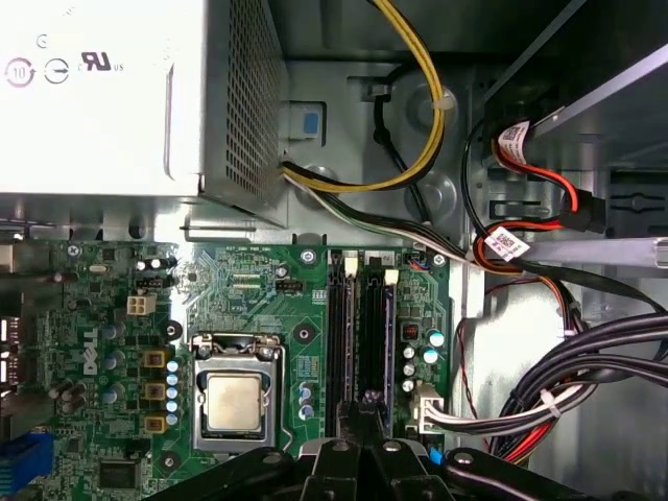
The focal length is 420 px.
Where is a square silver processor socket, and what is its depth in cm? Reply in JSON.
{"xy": [233, 394], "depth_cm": 22.7}
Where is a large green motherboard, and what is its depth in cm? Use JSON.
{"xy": [117, 352], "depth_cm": 23.3}
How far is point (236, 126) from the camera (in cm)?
11.9
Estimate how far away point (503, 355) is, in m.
0.246
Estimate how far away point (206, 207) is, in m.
0.115
